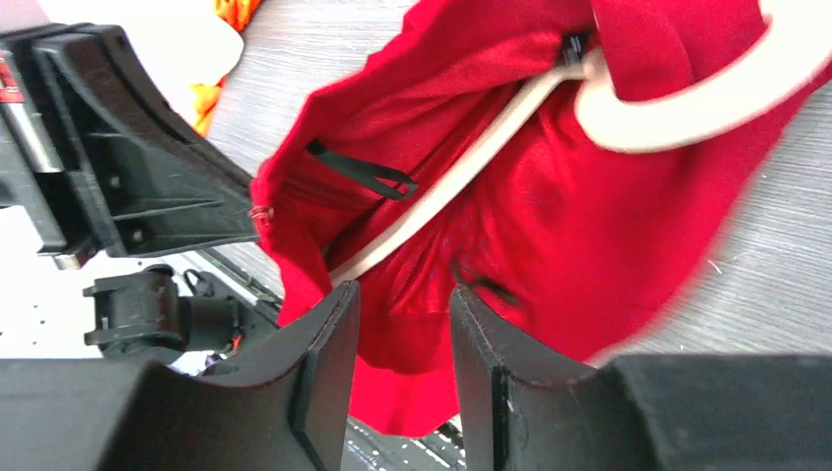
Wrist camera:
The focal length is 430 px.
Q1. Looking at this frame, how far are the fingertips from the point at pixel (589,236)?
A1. My estimate: 169 mm.

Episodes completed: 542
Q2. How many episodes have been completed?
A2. A total of 542 episodes have been completed.

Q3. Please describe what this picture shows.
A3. A red garment or cloth with a white hanger-like piece lies across a grey wood-grained surface, with black gripper fingers in the foreground and another dark robotic gripper at the left.

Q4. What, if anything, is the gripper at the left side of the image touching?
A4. The gripper at the left is touching the edge of the red fabric.

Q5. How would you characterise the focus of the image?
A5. Partly blurred, especially towards the right.

